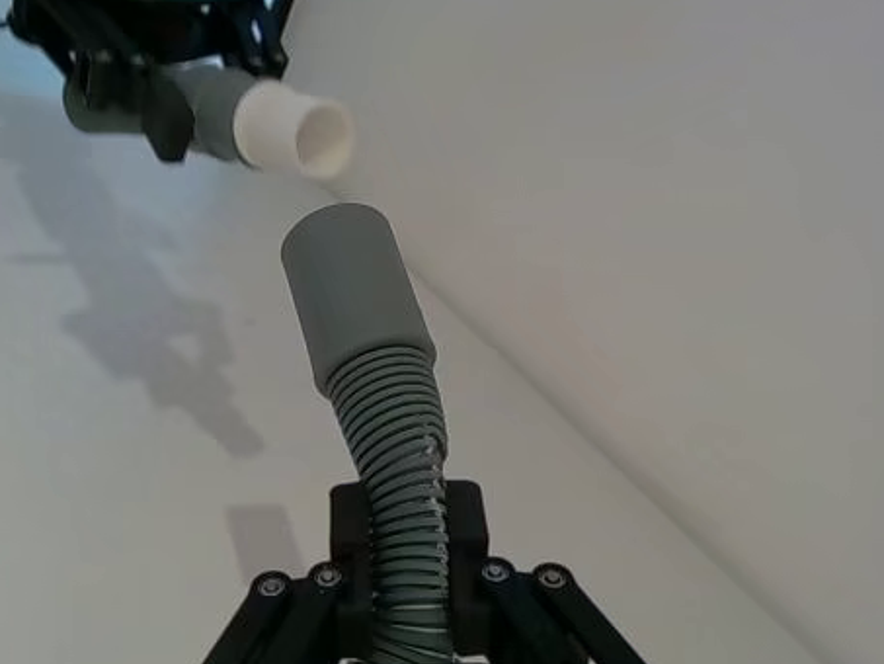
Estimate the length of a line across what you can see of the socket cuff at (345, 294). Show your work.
True size ~ 2.8 cm
Endpoints: (296, 312), (407, 273)
Apparent size = sqrt((407 - 296)**2 + (312 - 273)**2) = 118 px
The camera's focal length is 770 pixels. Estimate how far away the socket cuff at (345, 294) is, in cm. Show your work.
Depth = focal length * true size / apparent size = 770 * 2.8 / 118 = 18.3 cm
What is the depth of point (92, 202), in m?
0.58
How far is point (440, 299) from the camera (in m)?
0.64
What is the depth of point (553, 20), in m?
0.54
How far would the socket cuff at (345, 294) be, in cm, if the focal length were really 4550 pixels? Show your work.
Depth = focal length * true size / apparent size = 4550 * 2.8 / 118 = 108.0 cm
